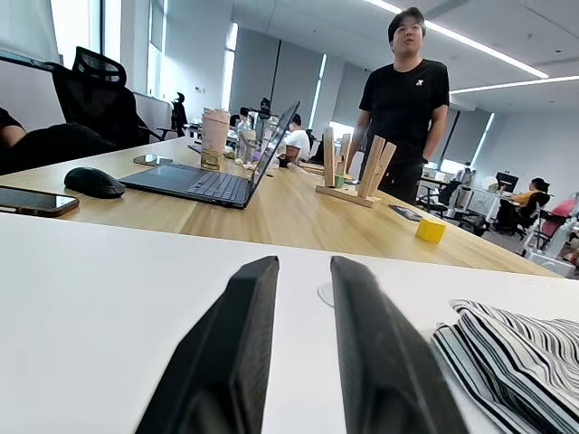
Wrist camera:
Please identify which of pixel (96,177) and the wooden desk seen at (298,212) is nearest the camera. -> Pixel (96,177)
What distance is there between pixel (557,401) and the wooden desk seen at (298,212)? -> Around 47.8 centimeters
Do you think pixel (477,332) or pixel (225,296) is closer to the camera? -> Pixel (225,296)
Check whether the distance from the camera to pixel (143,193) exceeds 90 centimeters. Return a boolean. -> False
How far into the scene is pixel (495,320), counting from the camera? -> Around 22.7 centimeters
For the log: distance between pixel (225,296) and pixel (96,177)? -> Around 45.4 centimeters
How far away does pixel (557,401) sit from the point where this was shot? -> Around 17.0 centimeters
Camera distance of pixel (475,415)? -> Around 18.4 centimeters
